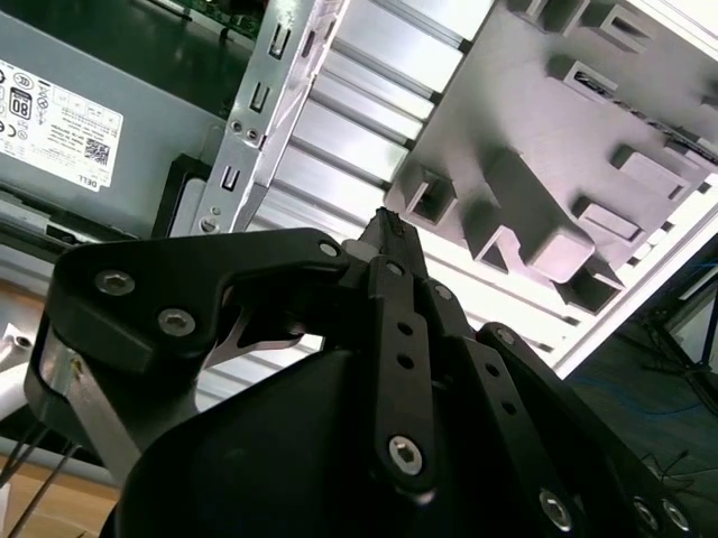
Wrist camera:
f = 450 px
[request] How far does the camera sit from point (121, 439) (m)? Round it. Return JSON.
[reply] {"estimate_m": 0.07}
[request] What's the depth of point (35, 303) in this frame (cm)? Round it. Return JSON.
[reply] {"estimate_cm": 42}
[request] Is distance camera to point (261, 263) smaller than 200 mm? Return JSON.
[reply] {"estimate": true}
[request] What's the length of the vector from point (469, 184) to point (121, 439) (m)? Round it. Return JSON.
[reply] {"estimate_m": 0.33}
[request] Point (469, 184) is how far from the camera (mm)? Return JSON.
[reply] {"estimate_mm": 360}
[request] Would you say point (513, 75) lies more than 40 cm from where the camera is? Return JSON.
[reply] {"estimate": false}
